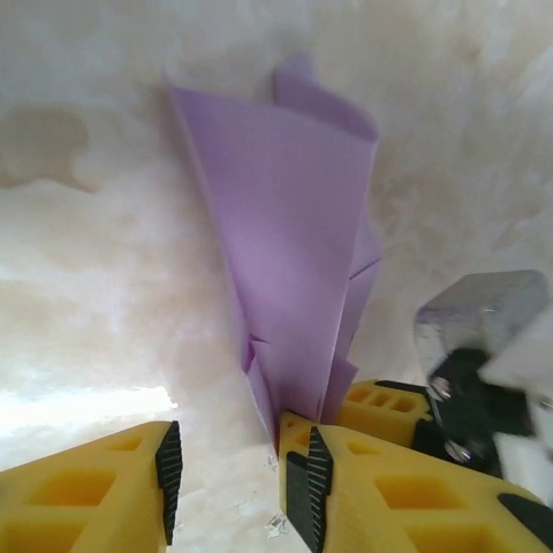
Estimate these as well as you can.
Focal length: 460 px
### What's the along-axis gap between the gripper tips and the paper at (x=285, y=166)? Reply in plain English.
Ignoring sideways offset, the paper at (x=285, y=166) is ahead of the fingertips along the approach axis by 9.7cm.

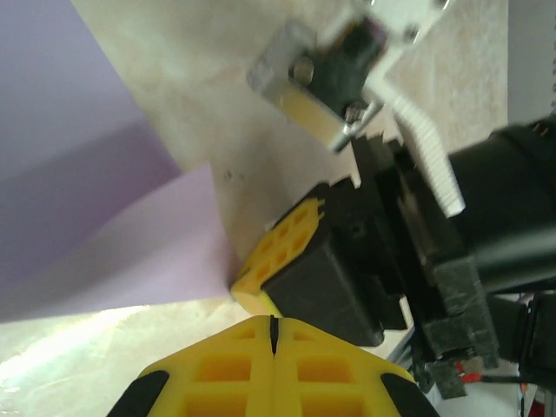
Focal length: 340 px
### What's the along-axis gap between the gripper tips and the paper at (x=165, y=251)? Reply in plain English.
Ignoring sideways offset, the paper at (x=165, y=251) is ahead of the fingertips along the approach axis by 5.5cm.

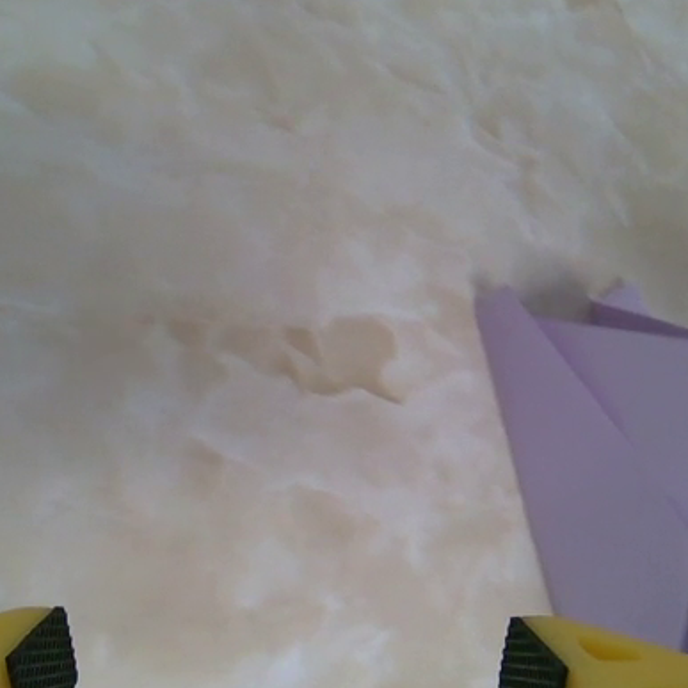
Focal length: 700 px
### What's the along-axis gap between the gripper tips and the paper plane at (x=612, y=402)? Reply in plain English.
Ignoring sideways offset, the paper plane at (x=612, y=402) is ahead of the fingertips along the approach axis by 12.8cm.

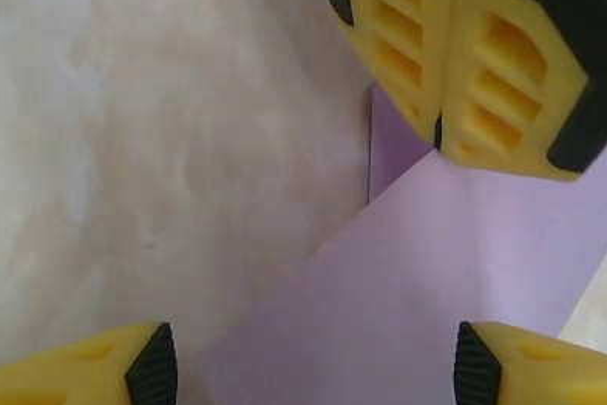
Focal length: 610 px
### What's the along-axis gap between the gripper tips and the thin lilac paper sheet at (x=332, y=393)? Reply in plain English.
Ignoring sideways offset, the thin lilac paper sheet at (x=332, y=393) is ahead of the fingertips along the approach axis by 1.1cm.

